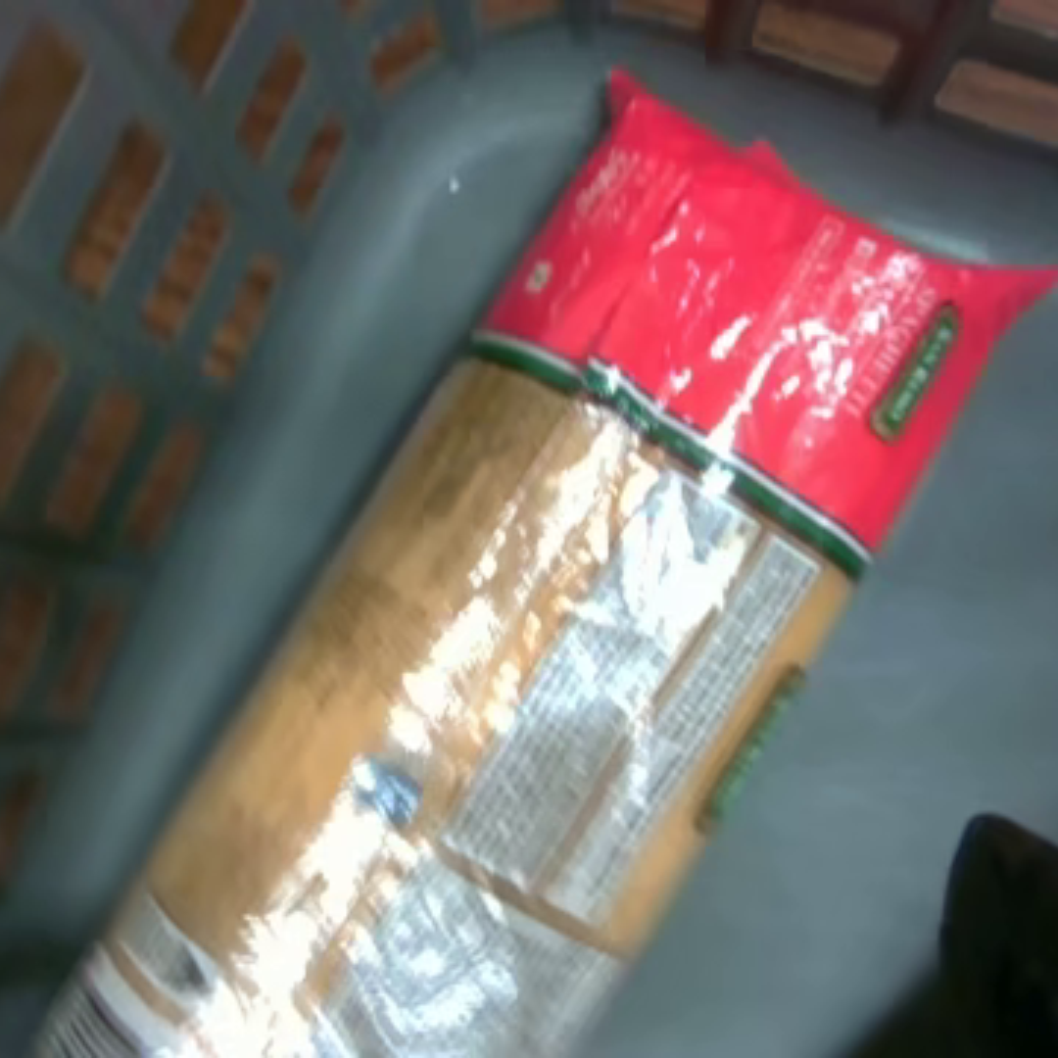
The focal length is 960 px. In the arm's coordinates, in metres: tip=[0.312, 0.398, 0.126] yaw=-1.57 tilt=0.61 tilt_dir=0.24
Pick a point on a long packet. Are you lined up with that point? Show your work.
Long packet: at (433, 841)
Where the gripper would land if it went straight down: (491, 782)
Gap right in the image ≈ -0.010 m
Gap up in the image ≈ -0.011 m
Image right, in the arm's axes = (cos(yaw), sin(yaw)) = (cos(-1.57), sin(-1.57)) = (0.001, -1.000)
Image up, in the arm's axes = (-sin(yaw), cos(yaw)) = (1.000, 0.001)
Move = gap right × image right + gap up × image up = -0.010 × (0.001, -1.000) + (-0.011) × (1.000, 0.001) = (-0.011, 0.010) m
New position = tip + move = (0.312, 0.398) + (-0.011, 0.010) = (0.301, 0.408) m
Distance to move = √((-0.011)² + 0.010²) = 0.015 m
Lined up (within 0.02 m)? 0.015 < 0.02, so yes
